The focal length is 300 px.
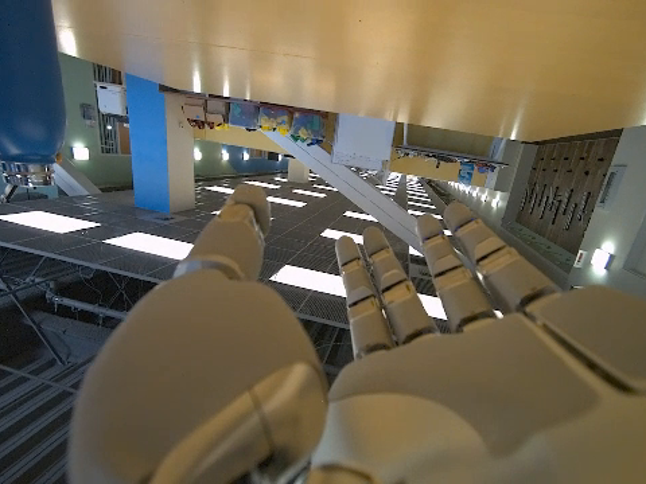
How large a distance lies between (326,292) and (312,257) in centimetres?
143.8

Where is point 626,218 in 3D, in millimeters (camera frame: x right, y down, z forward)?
(5410, -386, 4969)

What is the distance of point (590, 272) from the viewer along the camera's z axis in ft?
18.321

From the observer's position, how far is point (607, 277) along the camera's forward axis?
509.5cm

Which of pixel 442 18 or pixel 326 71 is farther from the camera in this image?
pixel 326 71

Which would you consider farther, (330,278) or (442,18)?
(330,278)

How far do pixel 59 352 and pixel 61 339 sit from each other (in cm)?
20.7

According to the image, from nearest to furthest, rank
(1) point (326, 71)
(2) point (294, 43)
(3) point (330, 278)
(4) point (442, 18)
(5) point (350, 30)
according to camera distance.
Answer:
(4) point (442, 18) → (5) point (350, 30) → (2) point (294, 43) → (1) point (326, 71) → (3) point (330, 278)

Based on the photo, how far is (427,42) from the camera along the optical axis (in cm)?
46.0

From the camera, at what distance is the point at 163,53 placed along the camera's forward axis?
943mm

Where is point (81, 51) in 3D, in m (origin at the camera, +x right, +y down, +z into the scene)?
(-0.871, -0.632, 1.186)

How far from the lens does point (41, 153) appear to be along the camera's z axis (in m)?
0.312

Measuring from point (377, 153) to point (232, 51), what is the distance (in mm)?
5052

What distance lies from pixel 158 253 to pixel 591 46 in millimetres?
5004

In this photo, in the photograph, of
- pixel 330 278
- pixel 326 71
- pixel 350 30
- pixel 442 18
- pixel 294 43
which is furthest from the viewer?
pixel 330 278

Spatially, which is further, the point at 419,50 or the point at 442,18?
the point at 419,50

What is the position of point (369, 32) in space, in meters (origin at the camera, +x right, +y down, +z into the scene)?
(0.073, -0.294, 0.470)

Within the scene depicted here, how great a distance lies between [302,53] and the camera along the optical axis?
67.1 centimetres

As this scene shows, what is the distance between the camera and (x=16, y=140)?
11.65 inches

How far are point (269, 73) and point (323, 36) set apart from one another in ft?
1.511

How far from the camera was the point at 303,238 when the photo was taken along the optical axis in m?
6.436

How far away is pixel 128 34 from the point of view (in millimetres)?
799

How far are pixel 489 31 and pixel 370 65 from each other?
11.90 inches
